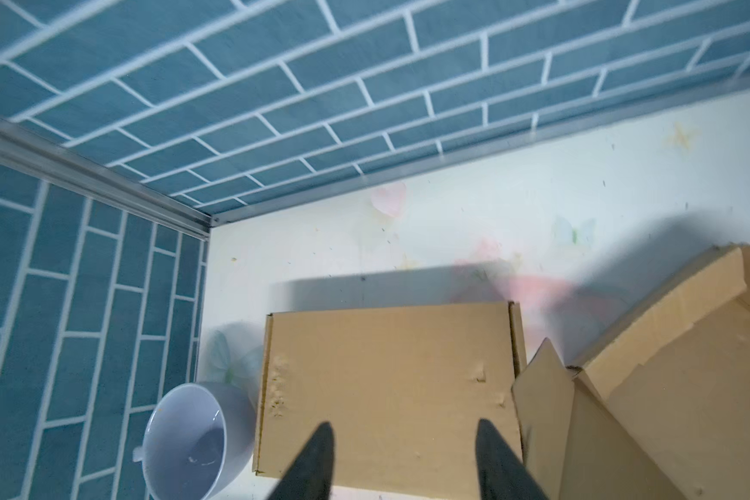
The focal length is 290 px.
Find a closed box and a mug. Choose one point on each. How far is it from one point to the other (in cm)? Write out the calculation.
Closed box: at (388, 386), depth ≈ 29.0 cm
Mug: at (187, 440), depth ≈ 36.4 cm
Difference in the image plane ≈ 27.3 cm
Depth difference = 36.4 - 29.0 = 7.4 cm
Straight-line distance = √(difference in the image plane² + depth difference²) = √(27.3² + 7.4²) = 28.3 cm
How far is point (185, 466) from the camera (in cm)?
34.6
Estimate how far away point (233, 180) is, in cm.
44.3
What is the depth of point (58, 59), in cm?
25.6
